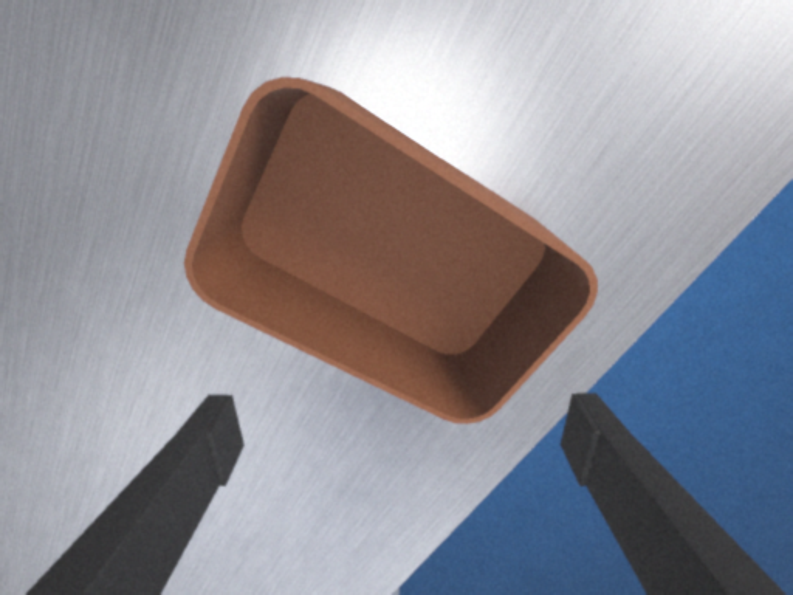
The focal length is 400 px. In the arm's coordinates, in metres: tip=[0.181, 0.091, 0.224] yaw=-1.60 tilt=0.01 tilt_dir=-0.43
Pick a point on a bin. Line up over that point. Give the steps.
Bin: at (381, 256)
Where the gripper would land: (399, 252)
Error right in the image ≈ -0.013 m
Error up in the image ≈ -0.002 m
Image right, in the arm's axes = (cos(yaw), sin(yaw)) = (cos(-1.60), sin(-1.60)) = (-0.029, -1.000)
Image up, in the arm's axes = (-sin(yaw), cos(yaw)) = (1.000, -0.029)
Move = error right × image right + error up × image up = -0.013 × (-0.029, -1.000) + (-0.002) × (1.000, -0.029) = (-0.002, 0.013) m
Target = tip + move = (0.181, 0.091) + (-0.002, 0.013) = (0.179, 0.104) m
Length of the move = √((-0.002)² + 0.013²) = 0.013 m
Lined up before moving (within 0.02 m)? 0.013 < 0.02, so yes
